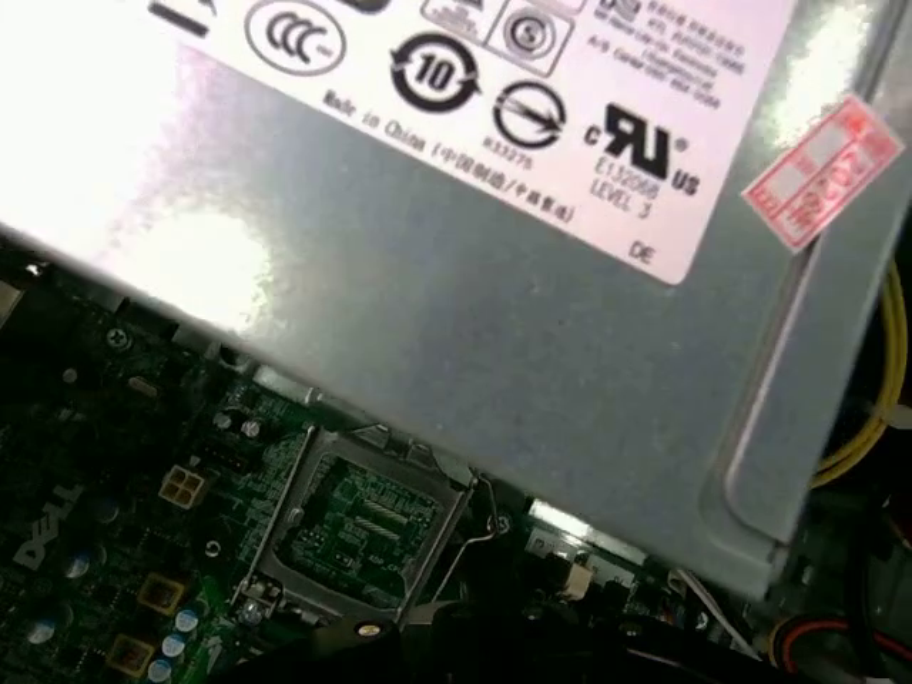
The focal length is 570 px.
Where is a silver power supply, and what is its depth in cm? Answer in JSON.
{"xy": [428, 315], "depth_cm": 4.2}
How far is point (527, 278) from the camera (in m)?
0.04
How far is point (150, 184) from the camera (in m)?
0.04
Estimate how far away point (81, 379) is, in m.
0.17
